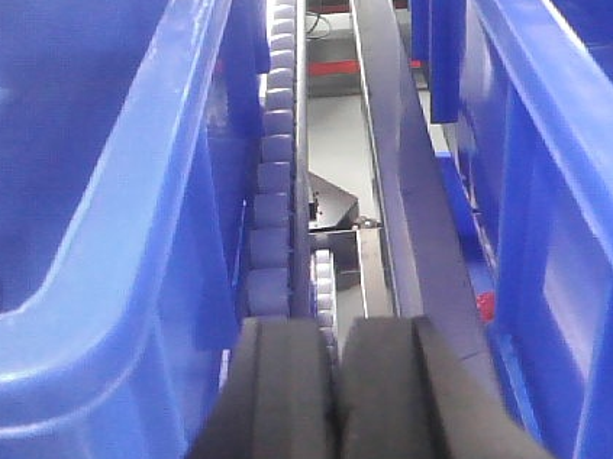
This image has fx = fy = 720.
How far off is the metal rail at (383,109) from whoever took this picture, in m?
0.501
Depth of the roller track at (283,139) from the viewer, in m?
0.502
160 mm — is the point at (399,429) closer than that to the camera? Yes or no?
Yes
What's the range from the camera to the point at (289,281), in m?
0.401
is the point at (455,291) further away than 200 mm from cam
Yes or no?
Yes
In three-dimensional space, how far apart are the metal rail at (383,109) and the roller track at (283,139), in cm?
7.4
